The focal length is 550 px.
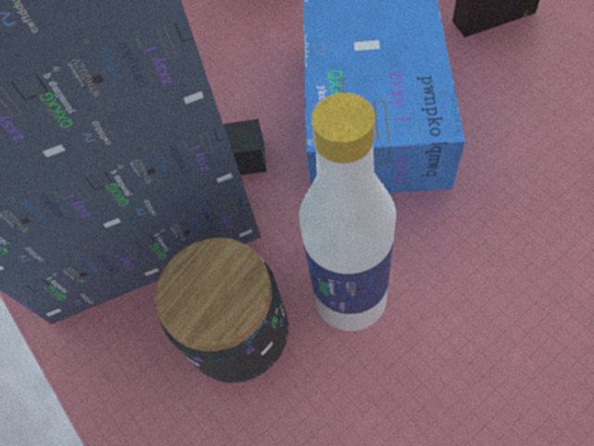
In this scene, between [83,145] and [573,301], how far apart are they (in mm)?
381

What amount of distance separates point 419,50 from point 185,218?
255mm

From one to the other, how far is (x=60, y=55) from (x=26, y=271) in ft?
0.634

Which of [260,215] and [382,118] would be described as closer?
[382,118]

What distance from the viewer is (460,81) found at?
0.564 meters

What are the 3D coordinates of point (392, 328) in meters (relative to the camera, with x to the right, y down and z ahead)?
(0.077, 0.085, 0.447)

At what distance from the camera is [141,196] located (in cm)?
38.6

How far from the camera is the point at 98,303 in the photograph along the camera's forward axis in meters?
0.480

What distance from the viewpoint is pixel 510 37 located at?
586 millimetres

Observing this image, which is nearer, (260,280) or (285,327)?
(260,280)

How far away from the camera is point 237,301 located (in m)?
0.370

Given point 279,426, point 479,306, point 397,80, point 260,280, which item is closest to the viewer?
point 260,280

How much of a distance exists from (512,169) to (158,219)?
1.047ft

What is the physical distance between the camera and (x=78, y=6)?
0.258 m

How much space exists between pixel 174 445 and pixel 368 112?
0.300 metres

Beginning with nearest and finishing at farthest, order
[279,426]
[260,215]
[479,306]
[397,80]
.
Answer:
1. [279,426]
2. [479,306]
3. [397,80]
4. [260,215]

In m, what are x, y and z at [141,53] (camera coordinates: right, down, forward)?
(-0.082, -0.089, 0.292)

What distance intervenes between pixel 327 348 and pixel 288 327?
3.6 centimetres

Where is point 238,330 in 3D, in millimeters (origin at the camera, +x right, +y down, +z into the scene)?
(-38, 70, 360)

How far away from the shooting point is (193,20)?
0.648 metres

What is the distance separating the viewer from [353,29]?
1.689 feet

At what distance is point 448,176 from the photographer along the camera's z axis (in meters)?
0.484
